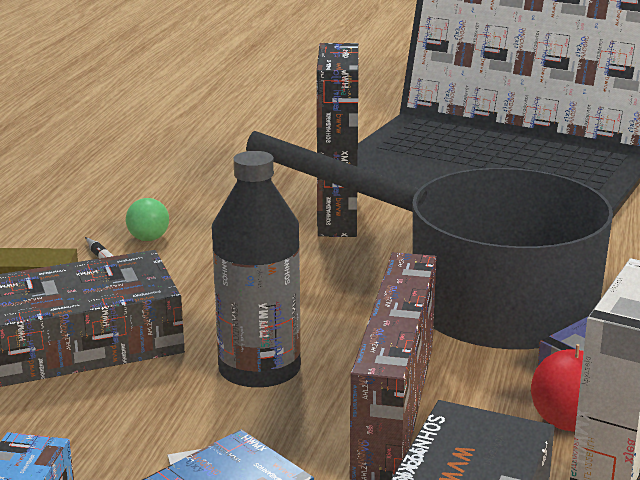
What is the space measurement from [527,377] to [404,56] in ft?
2.893

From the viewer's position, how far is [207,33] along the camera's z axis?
1.856 meters

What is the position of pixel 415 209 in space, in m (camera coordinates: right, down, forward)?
(0.081, -0.026, 1.010)

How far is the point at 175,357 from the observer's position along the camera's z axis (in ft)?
3.199

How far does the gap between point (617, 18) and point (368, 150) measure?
32.0 centimetres

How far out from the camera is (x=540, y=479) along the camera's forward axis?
0.582 meters

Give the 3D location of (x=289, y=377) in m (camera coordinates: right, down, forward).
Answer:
(-0.024, 0.109, 0.942)

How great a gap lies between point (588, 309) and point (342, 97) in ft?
1.006

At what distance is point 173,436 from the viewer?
34.41 inches

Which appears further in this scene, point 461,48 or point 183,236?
point 461,48

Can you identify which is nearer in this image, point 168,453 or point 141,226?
point 168,453

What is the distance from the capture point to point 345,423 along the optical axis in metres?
0.888

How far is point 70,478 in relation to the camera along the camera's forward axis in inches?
32.06

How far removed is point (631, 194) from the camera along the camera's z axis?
1.276 m

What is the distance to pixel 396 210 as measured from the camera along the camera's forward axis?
4.070 feet

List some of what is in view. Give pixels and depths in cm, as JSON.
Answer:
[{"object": "box", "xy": [337, 134], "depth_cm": 113.5}, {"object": "ball", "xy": [147, 219], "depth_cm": 115.0}]

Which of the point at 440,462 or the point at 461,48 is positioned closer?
the point at 440,462

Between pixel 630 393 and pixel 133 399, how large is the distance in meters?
0.401
